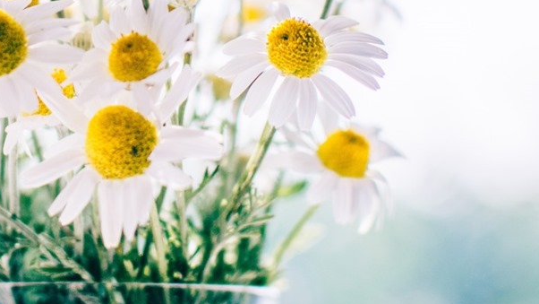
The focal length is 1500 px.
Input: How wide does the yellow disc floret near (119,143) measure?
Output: 14 millimeters.
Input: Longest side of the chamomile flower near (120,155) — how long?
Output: 38 millimeters.
